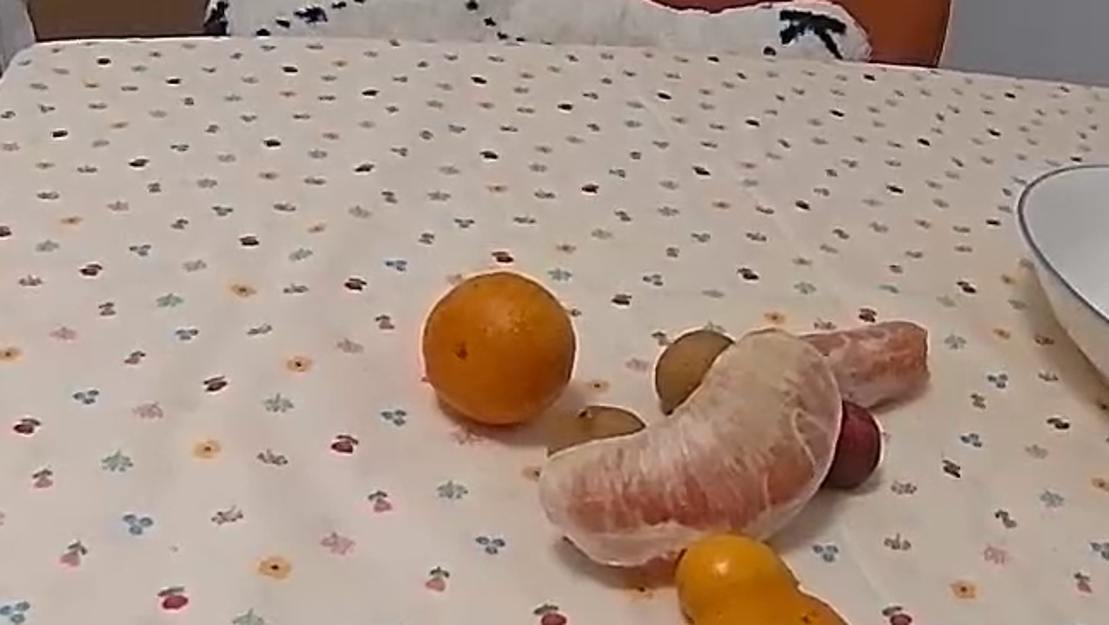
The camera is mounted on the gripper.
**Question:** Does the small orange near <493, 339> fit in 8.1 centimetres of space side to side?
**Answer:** Yes

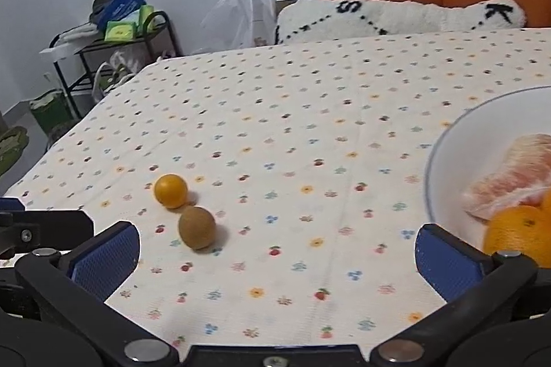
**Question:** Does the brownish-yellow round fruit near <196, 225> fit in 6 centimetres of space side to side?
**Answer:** Yes

